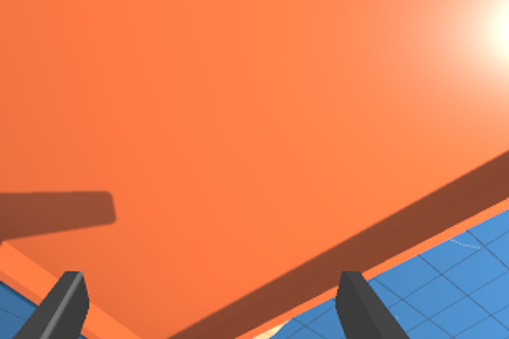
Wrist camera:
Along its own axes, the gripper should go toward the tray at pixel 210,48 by 0.1 cm to the left and 6.4 cm up.
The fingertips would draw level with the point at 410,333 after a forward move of 5.1 cm.
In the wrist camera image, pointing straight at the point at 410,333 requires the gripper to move down.
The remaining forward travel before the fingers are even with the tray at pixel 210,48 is 5.2 cm.
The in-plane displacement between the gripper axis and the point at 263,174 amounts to 2.3 cm to the right and 0.9 cm up.
